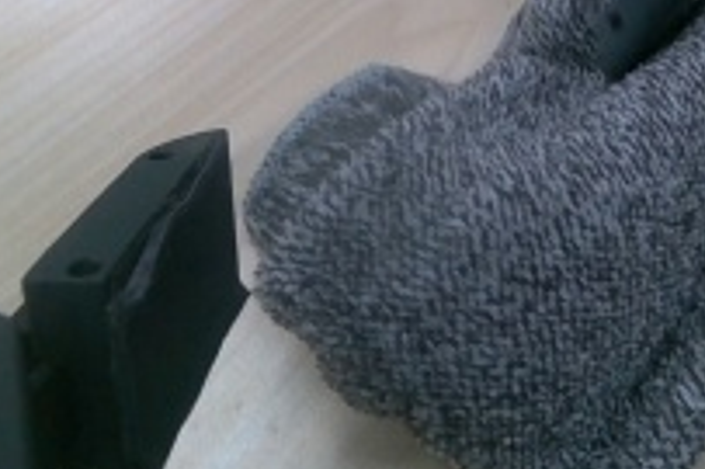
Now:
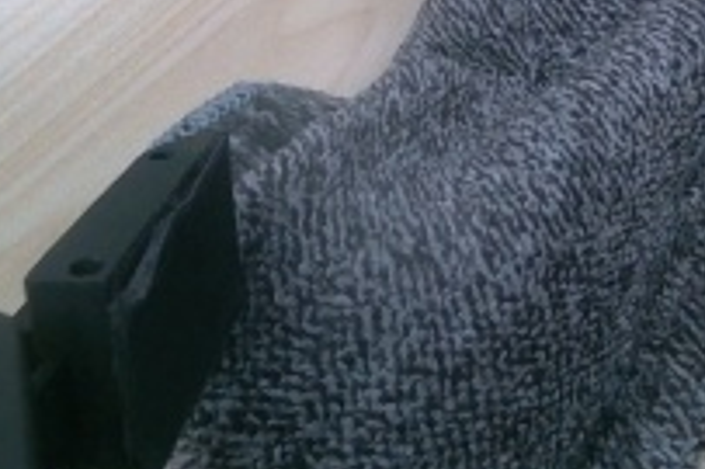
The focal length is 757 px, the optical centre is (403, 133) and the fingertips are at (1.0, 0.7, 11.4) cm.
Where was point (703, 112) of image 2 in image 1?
out of view
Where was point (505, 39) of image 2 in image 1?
[586, 42]
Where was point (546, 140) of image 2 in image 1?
[620, 110]
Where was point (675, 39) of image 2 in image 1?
out of view
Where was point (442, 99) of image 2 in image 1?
[534, 86]
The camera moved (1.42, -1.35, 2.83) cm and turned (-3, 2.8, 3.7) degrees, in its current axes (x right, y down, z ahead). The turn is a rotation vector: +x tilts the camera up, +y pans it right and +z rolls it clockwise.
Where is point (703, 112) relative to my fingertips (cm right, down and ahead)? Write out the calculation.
In image 1: out of view, so can't triangulate
Depth by eye ≈ 12.0 cm
Right of the camera = (x − centre x) × depth / focal length = (703 − 403) × 12.0 / 757 = 4.8 cm
Down from the camera = (y − centre y) × depth / focal length = (112 − 133) × 12.0 / 757 = -0.3 cm
From the fingertips = (right, down, depth) − fingertips = (4.8, -0.3, 12.0) − (1.0, 0.7, 11.4) = (3.8, -1.0, 0.6) cm
Between the fingers? maybe
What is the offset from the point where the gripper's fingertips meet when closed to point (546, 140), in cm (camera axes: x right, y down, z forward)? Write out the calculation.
In image 1: (620, 110)
Lens distortion: small
Without the rotation = (620, 110) rotated by (3, -2.8, -3.7) degrees = (578, 58)
Shift in y = 58 − 140 = -82 px
Pixels from centre = 58 − 133 = -75 px
Depth = (focal length × move down − pixels from centre × move ahead) / shift = (757 × (-1.35) − (-75) × 2.83) / (-82) = (-1021.95 − (-212.25)) / (-82) = -809.7 / (-82) = 9.9 cm
Right of the camera = (x − centre x) × depth / focal length = (546 − 403) × 9.9 / 757 = 1.9 cm
Down from the camera = (y − centre y) × depth / focal length = (140 − 133) × 9.9 / 757 = 0.1 cm
From the fingertips = (right, down, depth) − fingertips = (1.9, 0.1, 9.9) − (1.0, 0.7, 11.4) = (0.9, -0.6, -1.5) cm
Between the fingers? maybe
